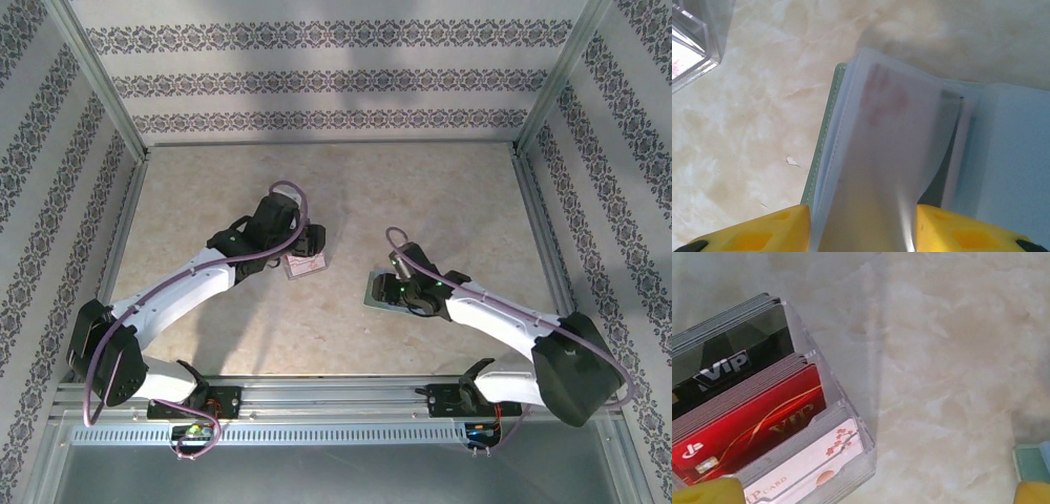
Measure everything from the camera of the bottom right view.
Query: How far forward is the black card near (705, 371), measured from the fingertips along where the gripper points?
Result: Something like 4.3 inches.
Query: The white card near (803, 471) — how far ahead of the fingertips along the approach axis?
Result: The white card near (803, 471) is 4.0 inches ahead.
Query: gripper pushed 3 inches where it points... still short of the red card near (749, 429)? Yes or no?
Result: yes
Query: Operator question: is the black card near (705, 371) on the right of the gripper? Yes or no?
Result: no
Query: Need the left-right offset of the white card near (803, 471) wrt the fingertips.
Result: 1.7 inches left, more or less.
